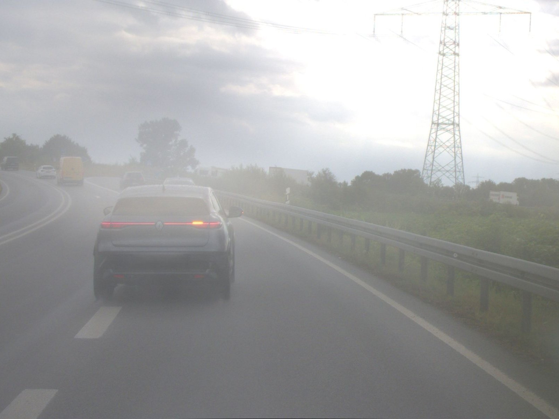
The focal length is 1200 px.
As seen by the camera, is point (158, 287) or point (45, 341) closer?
point (45, 341)

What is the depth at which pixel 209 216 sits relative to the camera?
557 inches

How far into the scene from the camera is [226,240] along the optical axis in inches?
563

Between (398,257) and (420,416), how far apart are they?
16476mm

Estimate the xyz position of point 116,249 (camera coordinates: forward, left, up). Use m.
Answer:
(14.10, 1.92, -0.47)

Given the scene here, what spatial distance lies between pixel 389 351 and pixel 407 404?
269 cm

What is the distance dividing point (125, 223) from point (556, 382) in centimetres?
621

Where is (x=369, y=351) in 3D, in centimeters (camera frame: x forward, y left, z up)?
(1117, -84, -131)

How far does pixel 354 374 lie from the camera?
9593 millimetres

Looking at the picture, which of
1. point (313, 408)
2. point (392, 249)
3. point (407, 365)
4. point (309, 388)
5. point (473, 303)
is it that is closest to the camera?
point (313, 408)

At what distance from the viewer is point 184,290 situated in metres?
14.1

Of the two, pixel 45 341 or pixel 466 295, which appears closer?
pixel 45 341

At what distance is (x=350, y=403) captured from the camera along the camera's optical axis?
27.9 ft

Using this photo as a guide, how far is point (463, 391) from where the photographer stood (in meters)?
8.98

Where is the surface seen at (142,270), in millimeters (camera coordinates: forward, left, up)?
(14037, 1611, -710)

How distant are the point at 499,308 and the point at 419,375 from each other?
578 cm

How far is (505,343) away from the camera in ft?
39.3

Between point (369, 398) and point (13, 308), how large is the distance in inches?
253

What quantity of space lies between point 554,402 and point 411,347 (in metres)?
2.98

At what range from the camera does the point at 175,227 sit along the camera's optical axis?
14090mm

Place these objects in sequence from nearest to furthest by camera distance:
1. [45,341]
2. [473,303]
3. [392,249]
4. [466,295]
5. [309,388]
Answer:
[309,388] → [45,341] → [473,303] → [466,295] → [392,249]

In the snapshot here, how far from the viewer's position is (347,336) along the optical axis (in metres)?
12.5

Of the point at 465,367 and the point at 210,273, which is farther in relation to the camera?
the point at 210,273
